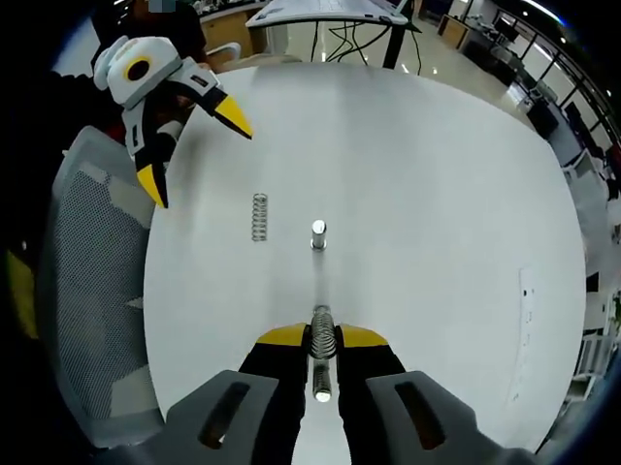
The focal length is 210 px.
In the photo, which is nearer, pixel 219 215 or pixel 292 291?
pixel 292 291

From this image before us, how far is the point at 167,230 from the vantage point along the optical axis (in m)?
0.22

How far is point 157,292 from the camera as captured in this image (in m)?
0.20

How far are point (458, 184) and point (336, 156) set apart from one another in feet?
0.61

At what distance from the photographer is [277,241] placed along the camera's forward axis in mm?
217

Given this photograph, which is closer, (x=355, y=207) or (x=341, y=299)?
(x=341, y=299)

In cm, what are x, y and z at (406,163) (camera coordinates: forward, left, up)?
(25.0, -12.0, 10.0)

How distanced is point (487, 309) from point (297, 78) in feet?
1.61

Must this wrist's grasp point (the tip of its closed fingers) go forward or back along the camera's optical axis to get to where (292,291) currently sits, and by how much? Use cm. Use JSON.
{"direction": "forward", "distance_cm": 7.8}

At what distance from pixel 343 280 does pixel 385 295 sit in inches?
1.91

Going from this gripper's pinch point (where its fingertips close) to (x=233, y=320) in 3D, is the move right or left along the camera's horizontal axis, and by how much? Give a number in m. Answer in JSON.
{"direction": "left", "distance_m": 0.095}

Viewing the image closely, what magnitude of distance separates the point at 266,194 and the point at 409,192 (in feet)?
0.58

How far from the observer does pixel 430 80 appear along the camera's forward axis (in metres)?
0.33

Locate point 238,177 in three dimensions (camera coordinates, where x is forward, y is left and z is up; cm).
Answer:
(23.8, 10.1, 7.4)

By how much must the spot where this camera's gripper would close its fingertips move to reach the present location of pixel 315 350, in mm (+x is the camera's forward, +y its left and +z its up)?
(-33, 5, 4)

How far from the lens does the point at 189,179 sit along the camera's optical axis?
23.9 cm

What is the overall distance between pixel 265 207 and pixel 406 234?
0.16m

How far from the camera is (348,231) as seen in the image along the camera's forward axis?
0.728ft

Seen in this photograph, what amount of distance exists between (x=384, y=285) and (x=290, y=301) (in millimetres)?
100

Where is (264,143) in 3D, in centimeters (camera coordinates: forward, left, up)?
(25.3, 7.3, 12.7)

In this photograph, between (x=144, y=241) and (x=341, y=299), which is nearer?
(x=341, y=299)

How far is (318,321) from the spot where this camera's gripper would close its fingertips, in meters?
0.009

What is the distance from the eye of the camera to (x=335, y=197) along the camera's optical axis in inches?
9.15

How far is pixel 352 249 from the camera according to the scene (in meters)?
0.22

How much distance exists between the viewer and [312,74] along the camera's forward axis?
0.31 meters
